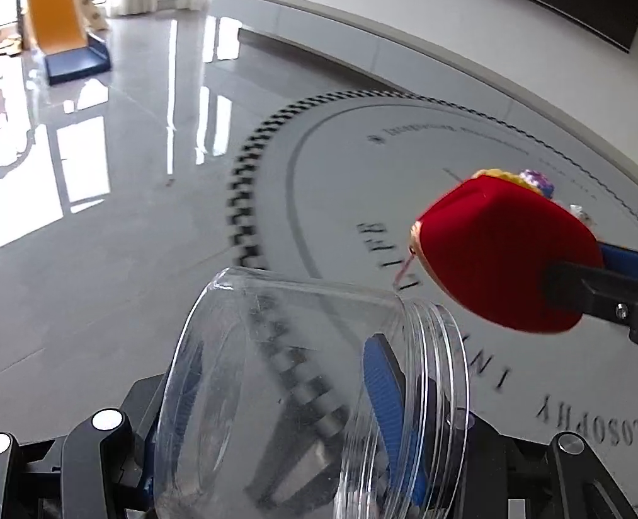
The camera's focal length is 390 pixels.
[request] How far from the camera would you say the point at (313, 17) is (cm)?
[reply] 166.8
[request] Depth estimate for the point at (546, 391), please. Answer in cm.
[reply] 25.4
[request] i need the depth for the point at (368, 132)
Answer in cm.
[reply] 49.4
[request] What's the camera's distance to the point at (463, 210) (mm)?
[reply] 148
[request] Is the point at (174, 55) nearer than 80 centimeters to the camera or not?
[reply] No.
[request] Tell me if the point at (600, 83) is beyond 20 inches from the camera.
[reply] Yes.
